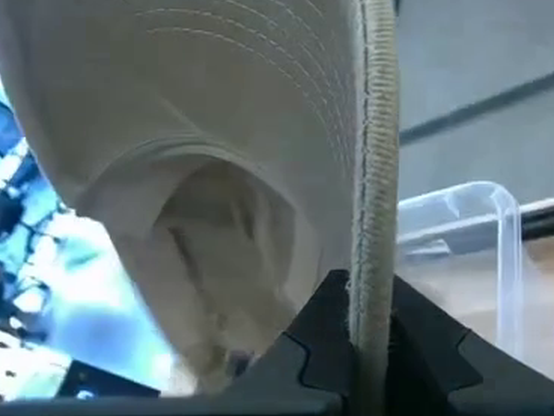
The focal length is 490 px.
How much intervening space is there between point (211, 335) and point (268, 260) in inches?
1.67

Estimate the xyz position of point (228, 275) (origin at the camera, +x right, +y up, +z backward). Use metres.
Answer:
(-0.021, -0.030, -0.223)

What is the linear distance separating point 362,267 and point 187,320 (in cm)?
15.9

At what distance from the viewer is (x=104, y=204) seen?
0.702ft

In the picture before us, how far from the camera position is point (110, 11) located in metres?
0.182

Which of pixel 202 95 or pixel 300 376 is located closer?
pixel 300 376

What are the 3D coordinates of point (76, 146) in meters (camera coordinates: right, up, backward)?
(-0.081, 0.025, -0.208)

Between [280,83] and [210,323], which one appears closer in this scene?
[280,83]

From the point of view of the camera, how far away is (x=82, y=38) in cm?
18.8

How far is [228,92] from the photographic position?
0.190 metres

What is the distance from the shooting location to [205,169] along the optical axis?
8.58 inches

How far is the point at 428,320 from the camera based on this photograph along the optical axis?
0.252ft

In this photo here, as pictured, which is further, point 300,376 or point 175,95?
point 175,95

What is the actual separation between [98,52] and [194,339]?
0.407ft

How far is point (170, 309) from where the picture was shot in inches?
8.65

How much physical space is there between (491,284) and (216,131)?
0.333m

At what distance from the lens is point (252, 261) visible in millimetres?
221

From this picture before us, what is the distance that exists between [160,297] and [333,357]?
0.541 ft

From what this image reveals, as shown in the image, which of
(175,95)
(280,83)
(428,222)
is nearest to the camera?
(280,83)

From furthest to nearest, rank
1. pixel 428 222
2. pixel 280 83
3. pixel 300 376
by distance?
pixel 428 222
pixel 280 83
pixel 300 376

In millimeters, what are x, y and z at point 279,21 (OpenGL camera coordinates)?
(1, 58, -154)

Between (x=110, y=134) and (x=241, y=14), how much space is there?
0.261ft

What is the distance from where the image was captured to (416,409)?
0.226ft
